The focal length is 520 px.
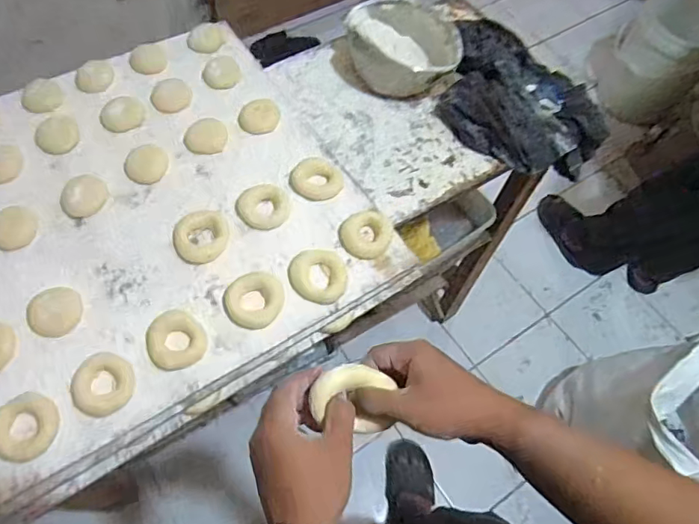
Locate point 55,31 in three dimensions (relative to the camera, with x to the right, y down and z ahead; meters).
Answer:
(-1.001, -0.787, 1.690)

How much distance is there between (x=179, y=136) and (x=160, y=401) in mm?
403

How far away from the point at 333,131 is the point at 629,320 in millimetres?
1333

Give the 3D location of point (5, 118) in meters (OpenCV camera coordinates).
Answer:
(-0.521, -0.218, 0.747)

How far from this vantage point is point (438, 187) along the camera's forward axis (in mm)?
840

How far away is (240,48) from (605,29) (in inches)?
81.62

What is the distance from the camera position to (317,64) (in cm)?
96.8

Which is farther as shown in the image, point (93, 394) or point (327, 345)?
point (327, 345)

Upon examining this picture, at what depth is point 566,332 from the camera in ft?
5.485

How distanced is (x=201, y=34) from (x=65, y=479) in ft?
2.375

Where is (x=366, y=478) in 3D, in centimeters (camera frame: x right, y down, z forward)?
(4.3, 57.0, 137.1)

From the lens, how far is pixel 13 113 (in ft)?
2.475

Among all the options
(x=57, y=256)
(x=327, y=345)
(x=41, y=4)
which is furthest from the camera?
(x=41, y=4)

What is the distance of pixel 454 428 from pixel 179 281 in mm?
408

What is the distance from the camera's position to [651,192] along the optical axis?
5.712ft

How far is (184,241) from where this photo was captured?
69.3cm

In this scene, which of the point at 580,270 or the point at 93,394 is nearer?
the point at 93,394

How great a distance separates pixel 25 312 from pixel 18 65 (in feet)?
4.815

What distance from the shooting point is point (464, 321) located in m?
1.654

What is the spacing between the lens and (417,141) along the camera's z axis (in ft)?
2.919

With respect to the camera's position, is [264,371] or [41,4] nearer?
[264,371]

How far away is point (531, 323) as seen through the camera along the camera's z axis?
167.0 centimetres

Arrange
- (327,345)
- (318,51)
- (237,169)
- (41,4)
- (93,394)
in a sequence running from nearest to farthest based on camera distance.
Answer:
(93,394), (237,169), (318,51), (327,345), (41,4)
